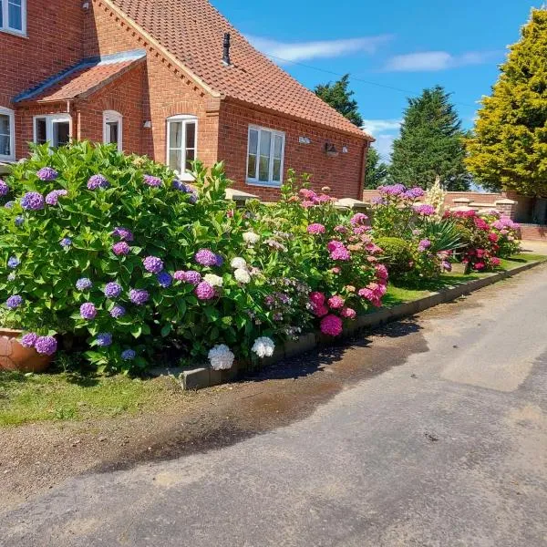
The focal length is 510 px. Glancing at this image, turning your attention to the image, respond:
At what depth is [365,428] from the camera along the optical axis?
3.98m

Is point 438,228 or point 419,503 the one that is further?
point 438,228

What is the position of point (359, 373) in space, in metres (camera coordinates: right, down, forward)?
(0.89, 1.03, 5.31)

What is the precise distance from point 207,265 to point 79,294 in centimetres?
112

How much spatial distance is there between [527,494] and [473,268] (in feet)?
33.2

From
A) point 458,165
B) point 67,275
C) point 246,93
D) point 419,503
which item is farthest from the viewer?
point 458,165

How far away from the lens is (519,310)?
8.91 meters

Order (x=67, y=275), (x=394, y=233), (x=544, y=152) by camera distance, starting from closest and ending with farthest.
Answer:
1. (x=67, y=275)
2. (x=394, y=233)
3. (x=544, y=152)

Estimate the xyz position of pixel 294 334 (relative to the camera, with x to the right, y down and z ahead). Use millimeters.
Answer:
(234, 662, 5613)

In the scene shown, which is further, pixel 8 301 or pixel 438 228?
pixel 438 228

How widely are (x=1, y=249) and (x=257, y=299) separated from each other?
2.38 meters

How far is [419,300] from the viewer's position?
8539mm

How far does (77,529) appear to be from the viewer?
105 inches

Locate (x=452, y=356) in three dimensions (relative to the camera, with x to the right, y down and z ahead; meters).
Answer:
(2.12, 0.98, 6.08)

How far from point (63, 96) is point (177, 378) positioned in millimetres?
11389

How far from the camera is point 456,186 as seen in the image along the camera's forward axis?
4828 cm

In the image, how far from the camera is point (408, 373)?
539 cm

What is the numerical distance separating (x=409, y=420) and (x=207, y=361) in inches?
74.1

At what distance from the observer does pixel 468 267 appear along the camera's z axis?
39.8ft

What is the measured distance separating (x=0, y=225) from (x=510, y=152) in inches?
939

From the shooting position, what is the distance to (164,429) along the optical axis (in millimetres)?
3816

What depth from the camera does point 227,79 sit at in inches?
570

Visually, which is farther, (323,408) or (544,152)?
(544,152)
